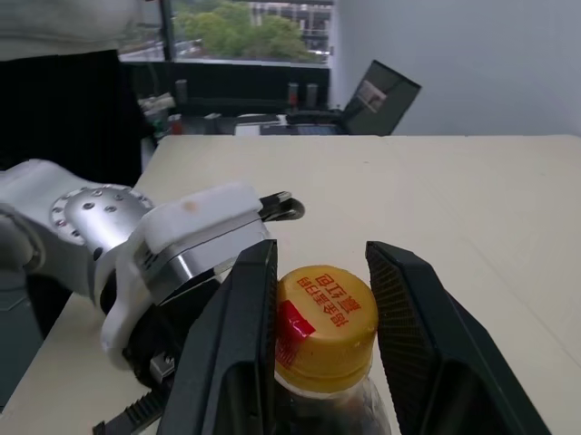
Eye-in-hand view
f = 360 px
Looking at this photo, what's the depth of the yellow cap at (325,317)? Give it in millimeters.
80 millimeters

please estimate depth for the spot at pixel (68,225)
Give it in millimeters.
196 millimeters

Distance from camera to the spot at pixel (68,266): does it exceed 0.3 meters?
no

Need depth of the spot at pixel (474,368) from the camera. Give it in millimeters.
59 millimeters

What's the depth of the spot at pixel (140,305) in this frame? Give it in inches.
5.8 inches

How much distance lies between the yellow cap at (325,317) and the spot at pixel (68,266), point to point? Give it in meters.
0.182 meters

